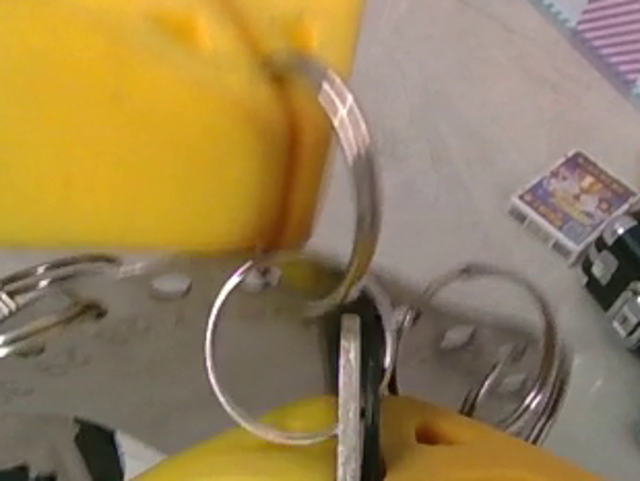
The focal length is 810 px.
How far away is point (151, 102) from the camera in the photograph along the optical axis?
71 mm

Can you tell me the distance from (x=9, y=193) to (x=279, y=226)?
0.026m

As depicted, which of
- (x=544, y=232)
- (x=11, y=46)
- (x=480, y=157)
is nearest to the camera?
(x=11, y=46)

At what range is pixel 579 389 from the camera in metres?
0.488

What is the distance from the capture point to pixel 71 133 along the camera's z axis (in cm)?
7.4

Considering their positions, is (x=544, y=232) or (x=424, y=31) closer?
(x=544, y=232)

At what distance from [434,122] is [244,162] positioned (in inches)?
22.03

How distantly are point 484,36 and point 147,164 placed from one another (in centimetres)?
67.4

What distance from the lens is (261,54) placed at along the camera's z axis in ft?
0.244

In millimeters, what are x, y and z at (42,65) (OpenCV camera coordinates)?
(-25, -16, 72)

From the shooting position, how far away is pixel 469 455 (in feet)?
0.257

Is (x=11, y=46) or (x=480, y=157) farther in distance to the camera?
(x=480, y=157)

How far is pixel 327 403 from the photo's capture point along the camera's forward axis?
91 millimetres

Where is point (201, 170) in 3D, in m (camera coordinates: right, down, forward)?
(-0.011, -0.006, 0.073)

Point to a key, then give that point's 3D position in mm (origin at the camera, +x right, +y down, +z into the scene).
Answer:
(354,411), at (3, 15, 76)

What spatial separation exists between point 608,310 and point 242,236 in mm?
475

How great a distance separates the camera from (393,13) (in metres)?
0.700

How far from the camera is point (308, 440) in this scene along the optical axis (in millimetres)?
82
